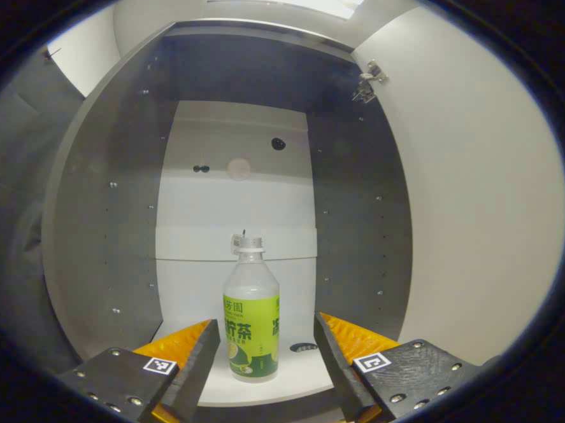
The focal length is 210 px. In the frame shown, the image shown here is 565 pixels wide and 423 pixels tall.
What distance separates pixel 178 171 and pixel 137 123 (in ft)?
0.631

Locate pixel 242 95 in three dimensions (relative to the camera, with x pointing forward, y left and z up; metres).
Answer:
(0.448, 0.097, 0.347)

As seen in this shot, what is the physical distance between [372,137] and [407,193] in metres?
0.125

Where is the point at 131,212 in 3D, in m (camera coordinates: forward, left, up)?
(0.235, 0.217, -0.001)

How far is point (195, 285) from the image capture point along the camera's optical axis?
361 mm

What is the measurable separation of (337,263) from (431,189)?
0.253 m

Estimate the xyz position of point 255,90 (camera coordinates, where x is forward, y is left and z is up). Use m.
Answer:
(0.426, 0.058, 0.347)

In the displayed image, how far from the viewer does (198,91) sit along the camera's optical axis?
0.404 metres

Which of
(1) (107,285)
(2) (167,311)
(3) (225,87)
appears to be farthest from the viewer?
(3) (225,87)

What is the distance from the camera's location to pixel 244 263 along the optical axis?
20.2 centimetres

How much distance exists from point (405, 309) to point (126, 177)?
0.427 meters

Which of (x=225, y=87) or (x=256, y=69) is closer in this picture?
(x=256, y=69)

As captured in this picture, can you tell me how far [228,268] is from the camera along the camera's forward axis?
391 mm

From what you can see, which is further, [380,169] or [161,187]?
[161,187]

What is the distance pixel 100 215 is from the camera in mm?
149

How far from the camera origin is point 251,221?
429 millimetres

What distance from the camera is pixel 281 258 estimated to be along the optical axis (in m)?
0.433

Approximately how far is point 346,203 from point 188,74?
0.468 meters

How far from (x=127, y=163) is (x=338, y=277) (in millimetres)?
425

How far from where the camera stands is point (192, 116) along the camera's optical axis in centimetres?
43.5

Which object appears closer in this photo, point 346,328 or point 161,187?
point 346,328

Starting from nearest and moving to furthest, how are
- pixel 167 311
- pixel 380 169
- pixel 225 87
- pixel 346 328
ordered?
pixel 346 328 → pixel 380 169 → pixel 167 311 → pixel 225 87

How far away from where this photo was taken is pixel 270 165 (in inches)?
18.77
